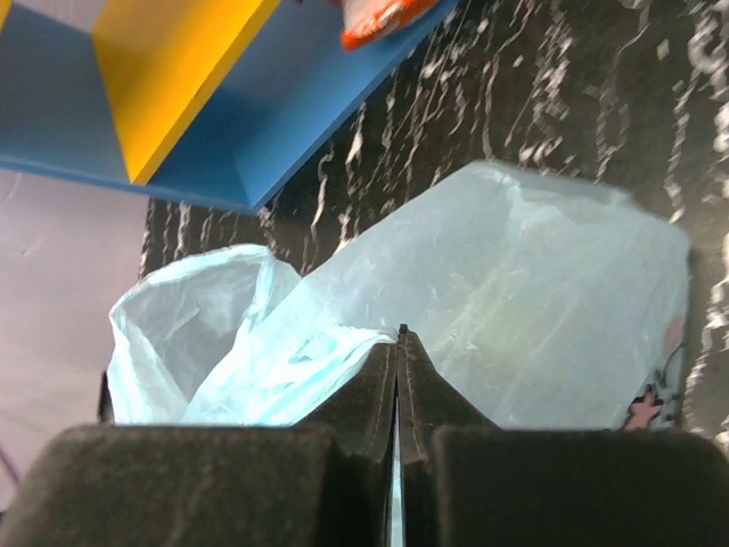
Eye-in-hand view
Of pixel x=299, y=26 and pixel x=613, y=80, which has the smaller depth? pixel x=613, y=80
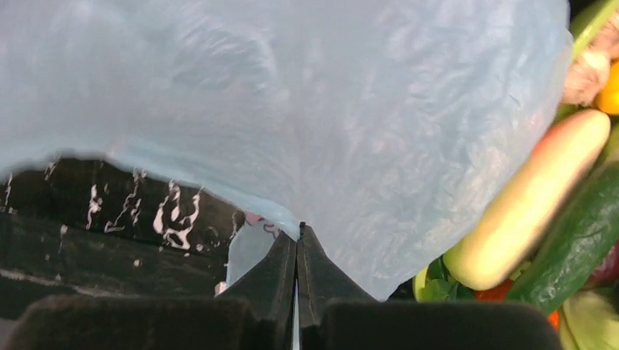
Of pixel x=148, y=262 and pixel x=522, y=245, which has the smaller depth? pixel x=522, y=245
